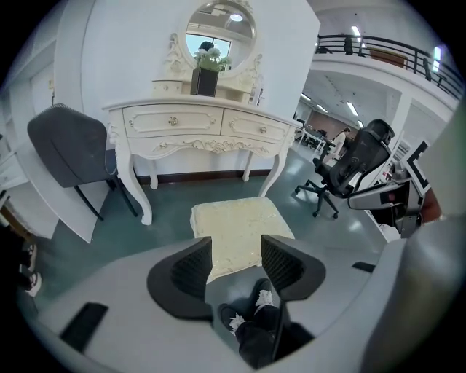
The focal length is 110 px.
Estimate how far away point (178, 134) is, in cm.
40.4
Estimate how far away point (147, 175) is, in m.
0.826
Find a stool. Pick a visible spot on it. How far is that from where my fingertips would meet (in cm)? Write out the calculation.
Where the fingertips would meet: pixel (244, 236), depth ~ 11.0 cm
Stool: pixel (236, 222), depth ~ 40.8 cm
Forward = object depth - fingertip depth = 40.8 - 11.0 = 29.8 cm
Right of the fingertips ~ -0.9 cm
Down from the fingertips ~ 8.8 cm
Distance = sqrt(forward**2 + right**2 + down**2) = sqrt(29.8**2 + (-0.9)**2 + 8.8**2) = 31.1 cm
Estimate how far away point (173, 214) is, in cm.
77.2
